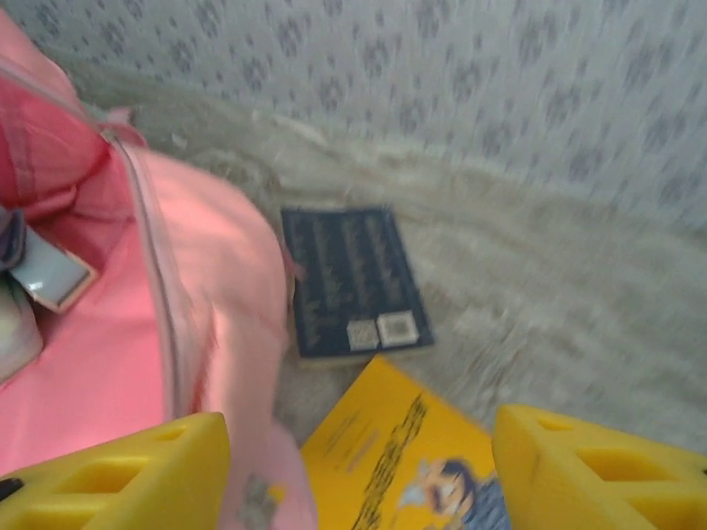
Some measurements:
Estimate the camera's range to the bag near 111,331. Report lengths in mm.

288 mm.

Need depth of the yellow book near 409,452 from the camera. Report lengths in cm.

33.9 cm.

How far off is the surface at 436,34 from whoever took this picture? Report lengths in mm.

492 mm.

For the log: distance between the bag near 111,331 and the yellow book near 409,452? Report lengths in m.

0.236 m.

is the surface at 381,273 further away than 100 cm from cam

No.

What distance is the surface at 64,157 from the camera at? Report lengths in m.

0.298 m.

